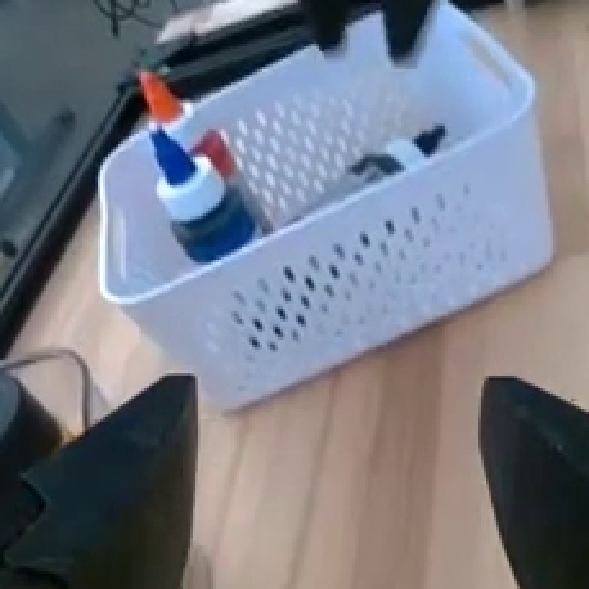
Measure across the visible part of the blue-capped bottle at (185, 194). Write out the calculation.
Physical size ~ 2.8 cm
Edge pixels: (164, 207), (220, 175)
Apparent size = sqrt((220 - 164)**2 + (207 - 175)**2) = 64 px
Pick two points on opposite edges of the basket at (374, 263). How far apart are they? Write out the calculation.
Physical size ~ 17.7 cm
Edge pixels: (125, 308), (537, 102)
Apparent size = sqrt((537 - 125)**2 + (308 - 102)**2) = 461 px
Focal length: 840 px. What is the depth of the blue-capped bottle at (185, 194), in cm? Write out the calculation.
Depth = focal length * physical size / apparent size = 840 * 2.8 / 64 = 36.8 cm
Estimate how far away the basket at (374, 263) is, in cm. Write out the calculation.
Depth = focal length * physical size / apparent size = 840 * 17.7 / 461 = 32.3 cm
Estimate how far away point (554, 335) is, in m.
0.339
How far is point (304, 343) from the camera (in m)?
0.363
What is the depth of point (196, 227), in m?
0.359
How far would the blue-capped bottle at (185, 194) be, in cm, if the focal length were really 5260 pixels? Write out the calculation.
Depth = focal length * physical size / apparent size = 5260 * 2.8 / 64 = 230.1 cm
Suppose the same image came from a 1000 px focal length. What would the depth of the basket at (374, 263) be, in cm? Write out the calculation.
Depth = focal length * physical size / apparent size = 1000 * 17.7 / 461 = 38.4 cm
